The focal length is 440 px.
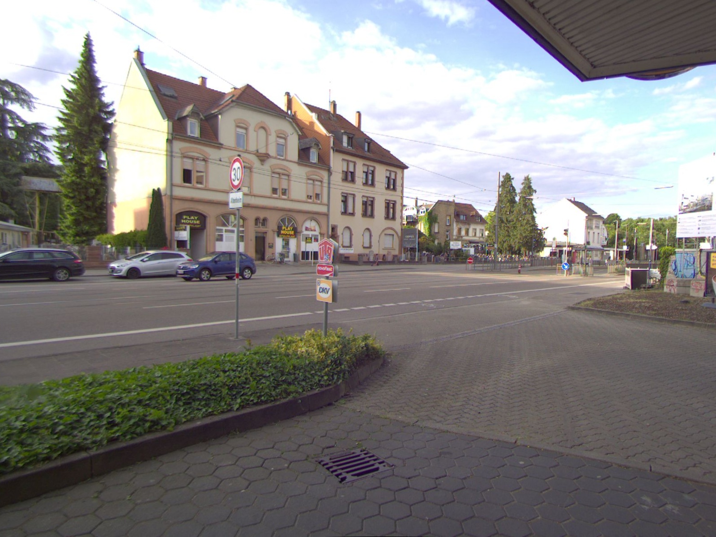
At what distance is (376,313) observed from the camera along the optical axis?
1218cm

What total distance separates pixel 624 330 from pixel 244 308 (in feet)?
31.5

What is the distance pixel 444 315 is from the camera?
39.3ft

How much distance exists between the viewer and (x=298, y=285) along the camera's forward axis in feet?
63.0

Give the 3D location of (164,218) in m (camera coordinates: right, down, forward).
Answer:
(-14.21, -3.54, 33.47)

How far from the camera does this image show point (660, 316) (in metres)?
10.2

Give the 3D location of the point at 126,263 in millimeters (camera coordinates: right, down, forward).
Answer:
(-12365, -268, 24432)

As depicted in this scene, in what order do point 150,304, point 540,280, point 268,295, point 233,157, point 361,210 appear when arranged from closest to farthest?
point 233,157 < point 150,304 < point 268,295 < point 540,280 < point 361,210

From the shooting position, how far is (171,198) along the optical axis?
33.8 m

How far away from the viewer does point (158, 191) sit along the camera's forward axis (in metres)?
32.9

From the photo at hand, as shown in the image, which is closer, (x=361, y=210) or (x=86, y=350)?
(x=86, y=350)

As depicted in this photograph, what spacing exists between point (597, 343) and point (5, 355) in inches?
395

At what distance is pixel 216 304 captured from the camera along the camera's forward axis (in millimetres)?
13242

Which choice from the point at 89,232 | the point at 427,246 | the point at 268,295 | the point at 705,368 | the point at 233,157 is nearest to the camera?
the point at 705,368

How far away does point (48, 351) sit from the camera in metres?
7.17

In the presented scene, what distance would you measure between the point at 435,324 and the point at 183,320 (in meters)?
5.90

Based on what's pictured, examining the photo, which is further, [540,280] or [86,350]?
[540,280]

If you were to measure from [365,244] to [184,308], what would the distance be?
124ft

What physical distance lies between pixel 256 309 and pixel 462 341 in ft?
20.9

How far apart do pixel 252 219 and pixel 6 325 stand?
29897mm

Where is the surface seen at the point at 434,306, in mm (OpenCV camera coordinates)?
(2447, 1157, 13873)

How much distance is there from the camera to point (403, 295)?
16.7 metres

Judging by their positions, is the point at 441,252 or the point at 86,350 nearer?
the point at 86,350
